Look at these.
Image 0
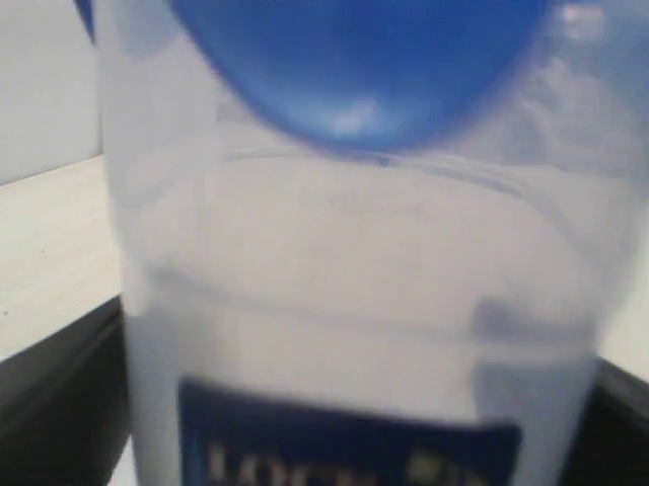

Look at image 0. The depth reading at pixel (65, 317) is 27.4 centimeters.
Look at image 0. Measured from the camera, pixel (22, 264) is 32.4 centimeters away.
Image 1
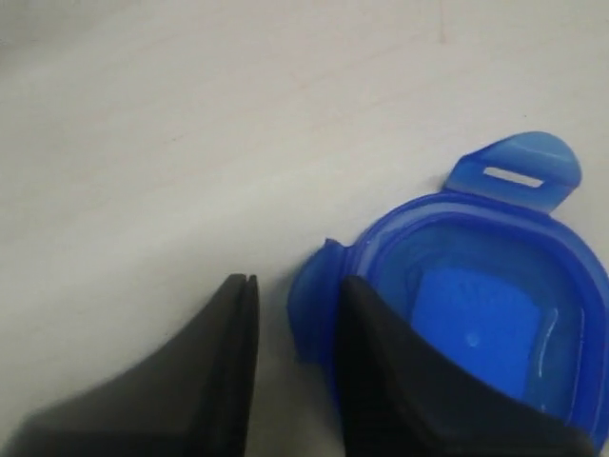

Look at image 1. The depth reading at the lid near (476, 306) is 13.6 centimeters.
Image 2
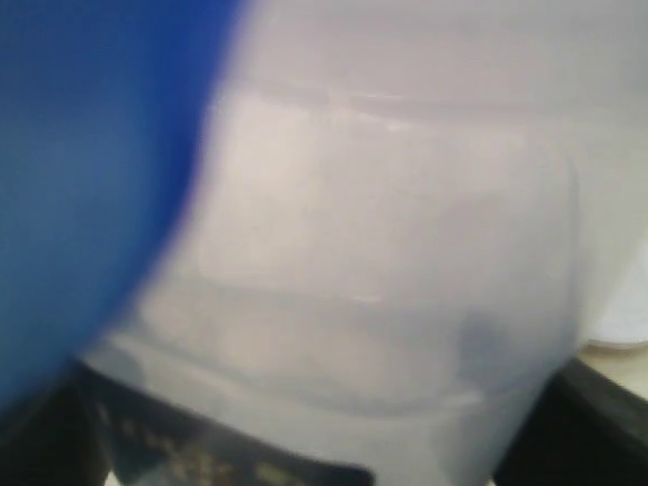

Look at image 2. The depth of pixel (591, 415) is 8.0 centimeters.
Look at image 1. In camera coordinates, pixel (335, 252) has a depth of 13.6 centimeters.
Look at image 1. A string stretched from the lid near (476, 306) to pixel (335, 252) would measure 4.3 centimeters.
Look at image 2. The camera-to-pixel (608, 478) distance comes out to 7.8 centimeters.
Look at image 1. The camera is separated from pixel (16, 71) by 14.0 centimeters.
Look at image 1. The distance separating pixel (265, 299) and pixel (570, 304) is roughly 8.9 centimeters.
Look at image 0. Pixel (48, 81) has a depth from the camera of 49.1 centimeters.
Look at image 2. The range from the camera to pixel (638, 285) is 22.7 centimeters.
